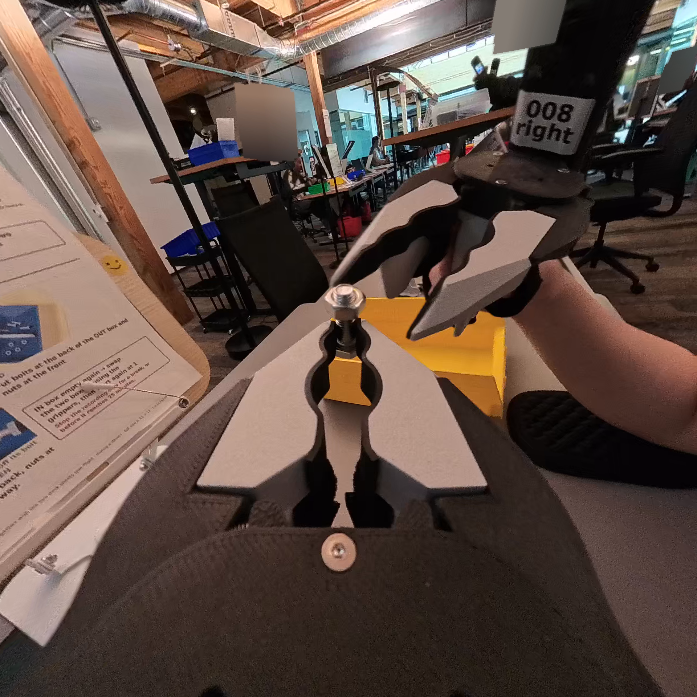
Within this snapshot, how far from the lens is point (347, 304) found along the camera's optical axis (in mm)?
124

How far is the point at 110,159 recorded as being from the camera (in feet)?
13.148

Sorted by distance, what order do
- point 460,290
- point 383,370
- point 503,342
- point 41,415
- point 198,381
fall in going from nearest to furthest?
1. point 383,370
2. point 460,290
3. point 41,415
4. point 198,381
5. point 503,342

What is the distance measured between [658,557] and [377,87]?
20.495 feet

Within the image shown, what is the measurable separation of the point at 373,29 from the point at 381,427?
7.041 m

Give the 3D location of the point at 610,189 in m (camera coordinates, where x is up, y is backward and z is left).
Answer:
(0.994, -1.826, -1.635)

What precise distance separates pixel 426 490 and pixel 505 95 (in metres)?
1.994

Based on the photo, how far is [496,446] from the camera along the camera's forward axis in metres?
0.073

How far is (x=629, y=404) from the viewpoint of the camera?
287 millimetres

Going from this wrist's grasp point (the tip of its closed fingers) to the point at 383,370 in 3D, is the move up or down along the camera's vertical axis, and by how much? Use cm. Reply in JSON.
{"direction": "down", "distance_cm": 2.2}

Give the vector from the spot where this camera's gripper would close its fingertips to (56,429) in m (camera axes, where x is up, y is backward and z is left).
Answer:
(-0.089, -0.116, 0.268)

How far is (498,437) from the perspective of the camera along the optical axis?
75 millimetres

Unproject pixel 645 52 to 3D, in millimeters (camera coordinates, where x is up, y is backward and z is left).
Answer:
(4365, -4306, -4370)

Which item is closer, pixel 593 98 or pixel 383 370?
pixel 383 370

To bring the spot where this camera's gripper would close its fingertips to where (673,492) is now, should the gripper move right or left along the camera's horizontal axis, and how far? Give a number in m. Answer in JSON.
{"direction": "right", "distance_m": 0.331}

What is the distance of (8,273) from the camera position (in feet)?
0.884

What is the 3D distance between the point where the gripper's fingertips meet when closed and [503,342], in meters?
0.403

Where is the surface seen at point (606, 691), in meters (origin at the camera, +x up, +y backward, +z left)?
(-0.043, -0.037, -0.033)

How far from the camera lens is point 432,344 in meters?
0.583

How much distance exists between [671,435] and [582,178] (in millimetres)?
284

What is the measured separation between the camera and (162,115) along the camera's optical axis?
4.629 m

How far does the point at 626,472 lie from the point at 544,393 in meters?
0.123

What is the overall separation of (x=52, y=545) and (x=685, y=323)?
246.5 cm

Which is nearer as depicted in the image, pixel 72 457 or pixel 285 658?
pixel 285 658

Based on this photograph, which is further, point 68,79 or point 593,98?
point 68,79

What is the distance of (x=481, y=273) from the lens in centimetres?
12.4

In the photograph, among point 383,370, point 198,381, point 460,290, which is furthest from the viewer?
point 198,381
